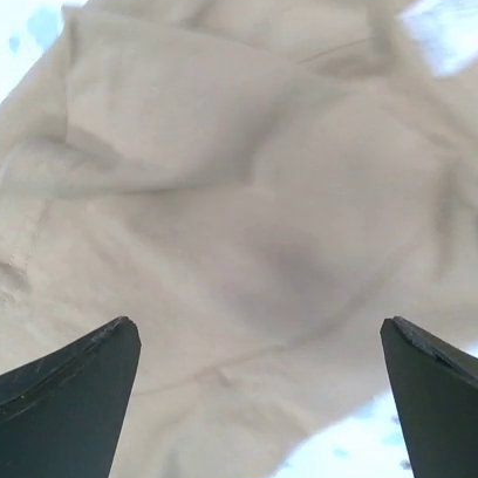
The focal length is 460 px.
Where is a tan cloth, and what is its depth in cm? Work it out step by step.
Pixel: (236, 166)
Endpoints: (79, 11), (322, 427)
Apparent size = √((322 - 79)² + (427 - 11)²) = 482 px
Real size ≈ 23.6 cm
Distance from the camera = focal length · real size / apparent size = 460 · 23.6 / 482 = 22.5 cm
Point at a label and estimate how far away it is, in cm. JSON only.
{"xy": [449, 20], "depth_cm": 18.6}
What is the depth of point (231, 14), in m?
0.188
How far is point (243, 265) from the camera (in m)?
0.225
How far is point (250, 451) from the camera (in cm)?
26.9
